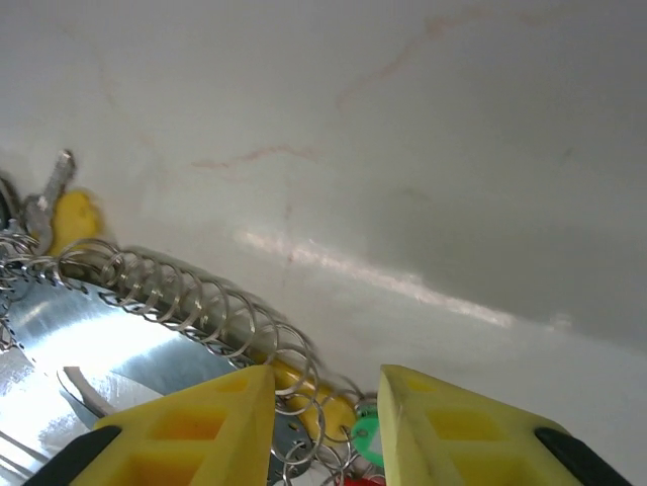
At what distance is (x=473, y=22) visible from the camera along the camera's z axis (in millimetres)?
87

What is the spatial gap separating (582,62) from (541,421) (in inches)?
2.81

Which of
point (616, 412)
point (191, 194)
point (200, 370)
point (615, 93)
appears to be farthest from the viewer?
point (200, 370)

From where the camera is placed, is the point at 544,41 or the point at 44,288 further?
the point at 44,288

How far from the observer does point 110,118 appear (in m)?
0.137

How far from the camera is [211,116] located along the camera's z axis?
0.121 meters

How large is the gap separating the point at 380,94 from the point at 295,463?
13.7 centimetres

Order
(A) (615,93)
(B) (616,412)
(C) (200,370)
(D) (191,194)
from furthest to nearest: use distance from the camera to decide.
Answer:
(C) (200,370) → (D) (191,194) → (B) (616,412) → (A) (615,93)

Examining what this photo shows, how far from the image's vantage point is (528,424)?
0.211ft

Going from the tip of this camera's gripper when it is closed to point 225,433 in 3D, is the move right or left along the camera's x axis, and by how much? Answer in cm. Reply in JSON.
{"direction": "left", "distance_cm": 1.7}

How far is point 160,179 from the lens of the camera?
138mm

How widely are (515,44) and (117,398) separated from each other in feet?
0.728

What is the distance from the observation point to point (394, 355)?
0.126 meters

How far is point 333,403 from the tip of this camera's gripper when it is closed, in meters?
0.053

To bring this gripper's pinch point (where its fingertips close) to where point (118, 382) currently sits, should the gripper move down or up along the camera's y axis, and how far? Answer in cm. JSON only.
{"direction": "down", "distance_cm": 3.4}

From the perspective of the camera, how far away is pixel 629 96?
8.1 cm

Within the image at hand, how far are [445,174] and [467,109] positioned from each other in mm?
16

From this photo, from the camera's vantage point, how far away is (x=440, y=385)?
0.260 feet

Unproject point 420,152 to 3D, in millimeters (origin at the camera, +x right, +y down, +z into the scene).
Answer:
(25, -23, 101)

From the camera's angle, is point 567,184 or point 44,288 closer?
point 567,184

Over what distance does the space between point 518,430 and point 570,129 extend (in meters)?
0.064

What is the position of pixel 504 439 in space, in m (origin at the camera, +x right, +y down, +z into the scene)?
(0.028, 0.031, 0.061)

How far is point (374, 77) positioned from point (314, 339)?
8.5 centimetres

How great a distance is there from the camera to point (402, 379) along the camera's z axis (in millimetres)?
82

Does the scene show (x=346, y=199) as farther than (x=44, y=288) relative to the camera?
No

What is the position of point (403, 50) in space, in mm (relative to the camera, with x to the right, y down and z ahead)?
(20, -46, 94)

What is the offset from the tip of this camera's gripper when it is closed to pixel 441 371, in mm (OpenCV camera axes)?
(35, 6, 28)
